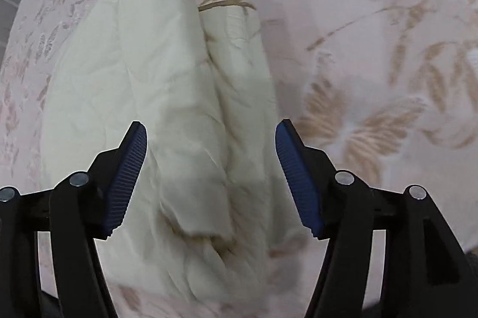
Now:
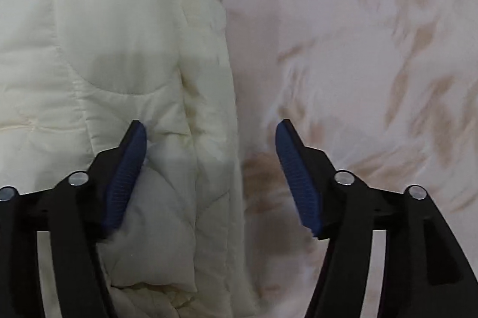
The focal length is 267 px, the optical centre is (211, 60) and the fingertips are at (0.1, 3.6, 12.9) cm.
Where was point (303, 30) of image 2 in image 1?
[323, 25]
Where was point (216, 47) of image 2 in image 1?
[256, 52]
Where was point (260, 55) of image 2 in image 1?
[292, 50]
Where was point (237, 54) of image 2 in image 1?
[275, 53]
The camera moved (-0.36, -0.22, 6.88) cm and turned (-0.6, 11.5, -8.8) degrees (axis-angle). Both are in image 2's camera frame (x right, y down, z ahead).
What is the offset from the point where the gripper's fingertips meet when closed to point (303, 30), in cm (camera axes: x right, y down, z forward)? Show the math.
Match in image 1: (323, 25)
Lens distortion: too large to triangulate
Depth ≈ 17.3 cm
Right of the camera ≈ 6.3 cm
Down from the camera ≈ -2.1 cm
From the fingertips = (right, down, depth) - fingertips = (6.3, -2.1, 17.3) - (0.1, 3.6, 12.9) = (6.2, -5.7, 4.4) cm
Would the fingertips close on that exact spot? no
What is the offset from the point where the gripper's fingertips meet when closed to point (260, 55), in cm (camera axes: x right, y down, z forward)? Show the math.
Match in image 1: (292, 50)
Lens distortion: too large to triangulate
Depth ≈ 17.4 cm
Right of the camera = (x - centre x) * depth / focal length = (260 - 211) * 17.4 / 267 = 3.2 cm
Down from the camera = (y - centre y) * depth / focal length = (55 - 60) * 17.4 / 267 = -0.3 cm
From the fingertips = (right, down, depth) - fingertips = (3.2, -0.3, 17.4) - (0.1, 3.6, 12.9) = (3.1, -3.9, 4.5) cm
Would the fingertips close on that exact spot? no
